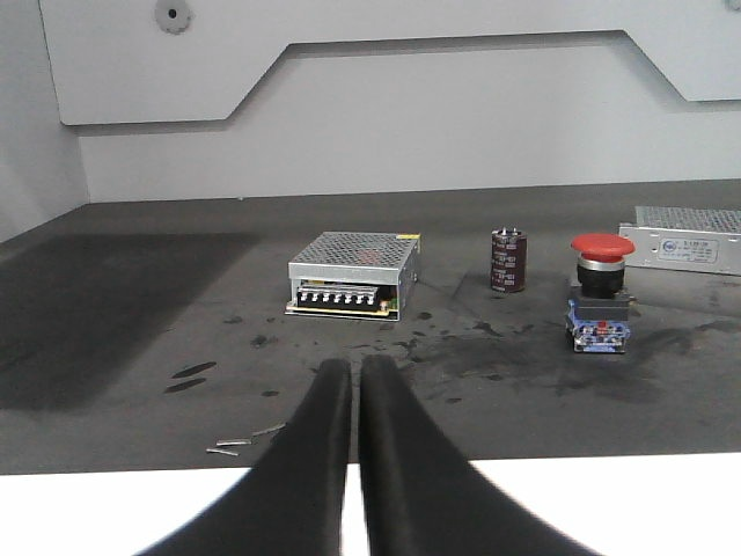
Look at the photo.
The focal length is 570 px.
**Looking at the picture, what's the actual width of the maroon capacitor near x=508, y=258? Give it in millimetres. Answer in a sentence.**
The maroon capacitor near x=508, y=258 measures 29 millimetres across.

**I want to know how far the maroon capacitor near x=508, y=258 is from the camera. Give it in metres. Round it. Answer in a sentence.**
The z-distance from the camera to the maroon capacitor near x=508, y=258 is 0.50 metres.

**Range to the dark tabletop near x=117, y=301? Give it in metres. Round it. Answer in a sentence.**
The dark tabletop near x=117, y=301 is at a depth of 0.53 metres.

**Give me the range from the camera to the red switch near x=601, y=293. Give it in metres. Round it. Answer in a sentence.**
In this image, the depth of the red switch near x=601, y=293 is roughly 0.39 metres.

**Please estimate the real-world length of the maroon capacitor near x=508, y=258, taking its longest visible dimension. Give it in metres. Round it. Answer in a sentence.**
End to end, the maroon capacitor near x=508, y=258 spans about 0.06 metres.

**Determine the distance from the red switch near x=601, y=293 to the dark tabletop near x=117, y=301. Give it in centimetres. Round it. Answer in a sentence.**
Taking depth into account, the red switch near x=601, y=293 and the dark tabletop near x=117, y=301 are 41 centimetres apart.

